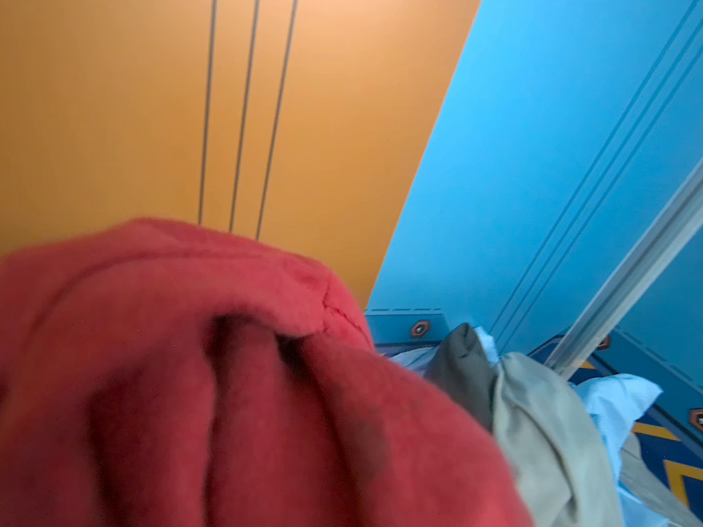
Seen from the camera, the spot at <435, 117> lies at a depth of 43.9 cm.
Relative to the spot at <680, 118>, the spot at <563, 289> is further back by 15.3 cm.
Measured from the camera, the spot at <204, 171> is 35.3 cm away.
Seen from the camera, the spot at <524, 463> lies at a depth of 44.5 cm.
The depth of the spot at <38, 48> is 24.5 cm.
The spot at <244, 188> appears at a camera distance of 38.2 cm.
